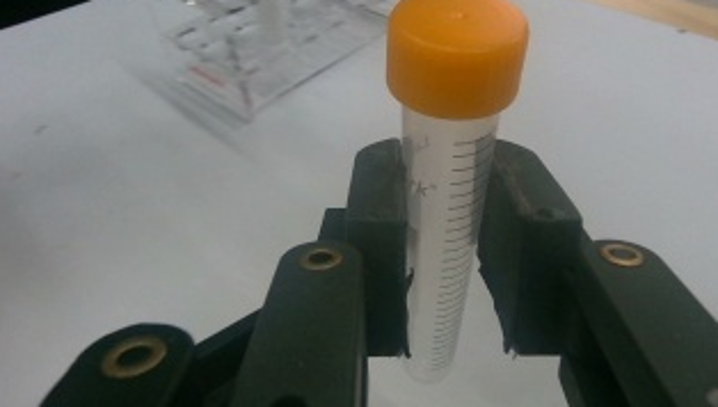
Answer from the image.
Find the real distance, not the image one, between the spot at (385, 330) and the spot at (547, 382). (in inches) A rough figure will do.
5 inches.
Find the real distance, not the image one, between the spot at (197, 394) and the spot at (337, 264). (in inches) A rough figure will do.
1 inch.
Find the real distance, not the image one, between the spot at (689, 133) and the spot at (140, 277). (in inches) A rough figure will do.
12 inches.
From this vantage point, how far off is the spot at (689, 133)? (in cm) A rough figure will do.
27 centimeters.
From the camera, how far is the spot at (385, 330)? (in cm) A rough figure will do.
8 centimeters.
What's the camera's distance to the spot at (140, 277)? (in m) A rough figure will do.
0.24 meters.
